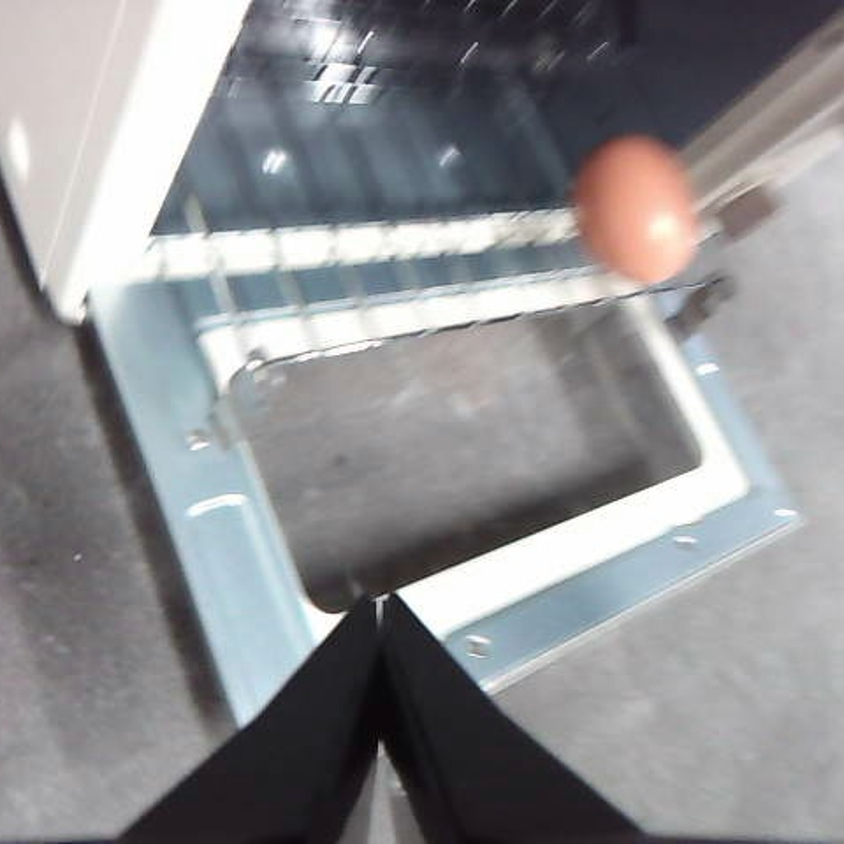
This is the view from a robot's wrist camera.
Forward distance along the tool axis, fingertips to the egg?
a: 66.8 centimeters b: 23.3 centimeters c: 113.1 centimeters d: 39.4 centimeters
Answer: b
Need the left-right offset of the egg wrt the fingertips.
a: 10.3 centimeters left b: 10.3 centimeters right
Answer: b
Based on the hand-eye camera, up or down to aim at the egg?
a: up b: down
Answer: a
